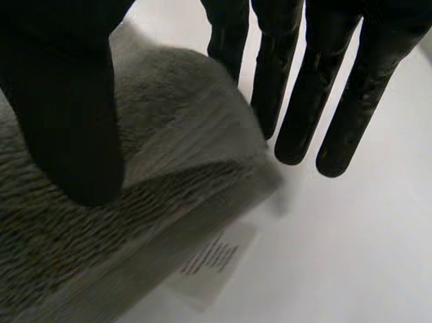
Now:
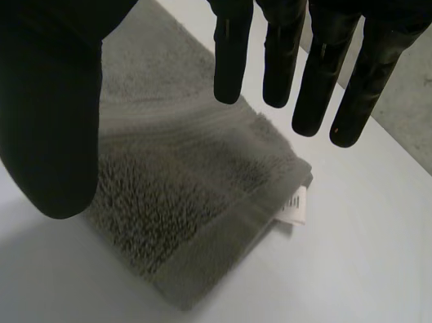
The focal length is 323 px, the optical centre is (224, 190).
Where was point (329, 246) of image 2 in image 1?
out of view
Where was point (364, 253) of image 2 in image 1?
out of view
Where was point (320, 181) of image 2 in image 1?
[410, 305]
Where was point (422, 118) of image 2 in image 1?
out of view
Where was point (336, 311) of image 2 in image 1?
out of view
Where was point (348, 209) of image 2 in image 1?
out of view
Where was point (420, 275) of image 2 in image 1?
out of view
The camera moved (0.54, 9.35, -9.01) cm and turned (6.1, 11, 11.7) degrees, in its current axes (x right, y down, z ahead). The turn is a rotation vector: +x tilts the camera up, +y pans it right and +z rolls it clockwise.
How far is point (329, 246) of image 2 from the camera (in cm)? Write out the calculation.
Same point in image 1: out of view, so can't triangulate
Depth by eye ≈ 27.4 cm
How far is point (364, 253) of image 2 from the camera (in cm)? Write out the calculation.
Same point in image 1: out of view, so can't triangulate
Depth by eye ≈ 30.0 cm
